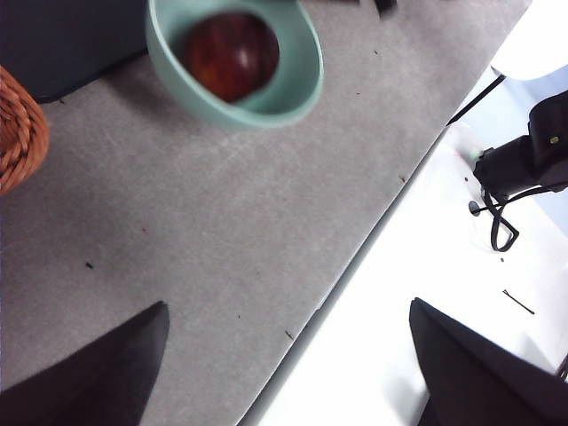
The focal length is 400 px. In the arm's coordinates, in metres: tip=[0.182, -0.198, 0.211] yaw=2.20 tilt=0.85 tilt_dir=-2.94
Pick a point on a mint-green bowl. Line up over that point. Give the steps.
Mint-green bowl: pixel (287, 99)
Spot straight below the gripper: (176, 351)
Offset right in the image ≈ 0.049 m
Offset up in the image ≈ 0.177 m
Image right, in the arm's axes = (cos(yaw), sin(yaw)) = (cos(2.20), sin(2.20)) = (-0.589, 0.808)
Image up, in the arm's axes = (-sin(yaw), cos(yaw)) = (-0.808, -0.589)
Move = offset right * image right + offset up * image up = 0.049 * (-0.589, 0.808) + 0.177 * (-0.808, -0.589) = (-0.172, -0.065) m
Target = tip + move = (0.182, -0.198) + (-0.172, -0.065) = (0.010, -0.263) m
Length of the move = sqrt((-0.172)^2 + (-0.065)^2) = 0.184 m
Lined up to begin with (within 0.02 m)? 0.184 >= 0.02, so no
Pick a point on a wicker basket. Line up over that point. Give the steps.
Wicker basket: pixel (24, 130)
Spot straight below the gripper: (176, 351)
Offset right in the image ≈ -0.107 m
Offset up in the image ≈ 0.108 m
Image right, in the arm's axes = (cos(yaw), sin(yaw)) = (cos(2.20), sin(2.20)) = (-0.589, 0.808)
Image up, in the arm's axes = (-sin(yaw), cos(yaw)) = (-0.808, -0.589)
Move = offset right * image right + offset up * image up = -0.107 * (-0.589, 0.808) + 0.108 * (-0.808, -0.589) = (-0.024, -0.150) m
Target = tip + move = (0.182, -0.198) + (-0.024, -0.150) = (0.158, -0.348) m
Length of the move = sqrt((-0.024)^2 + (-0.150)^2) = 0.152 m
Lined up to begin with (within 0.02 m)? 0.152 >= 0.02, so no
